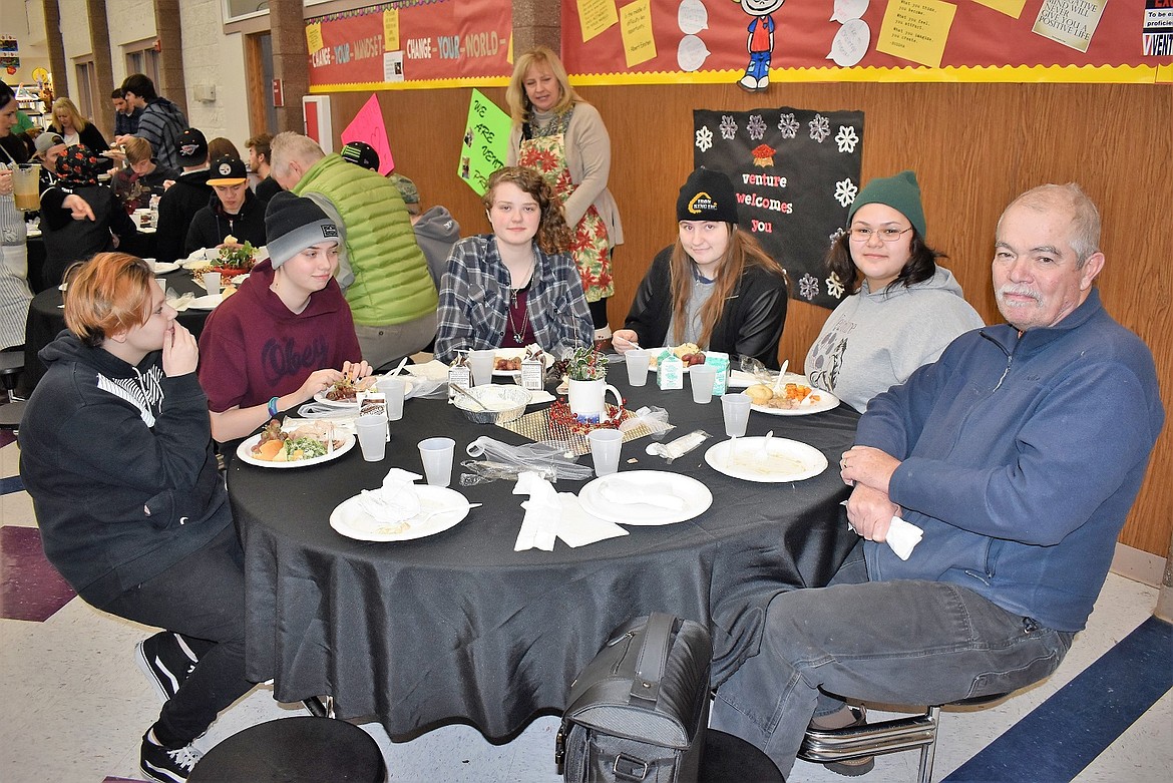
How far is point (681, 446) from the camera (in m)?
2.156
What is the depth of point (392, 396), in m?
2.414
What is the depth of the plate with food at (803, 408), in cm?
246.1
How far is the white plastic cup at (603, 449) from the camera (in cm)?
200.0
